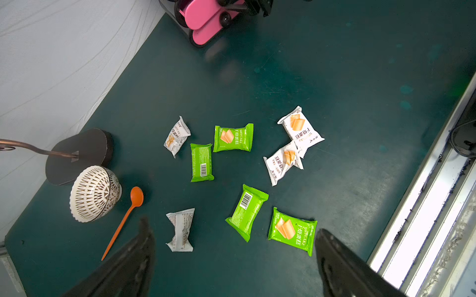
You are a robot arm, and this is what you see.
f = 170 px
[request] Of the white cookie packet at (179,133) or the green packet at (253,197), which would a right-moving sweep hit last?
A: the white cookie packet
B: the green packet
[reply] B
[request] Which edge should a side-to-side scan start from, right or left, if the green packet at (253,197) is meant to come ahead of the white cookie packet at (179,133)?
A: right
B: left
[reply] A
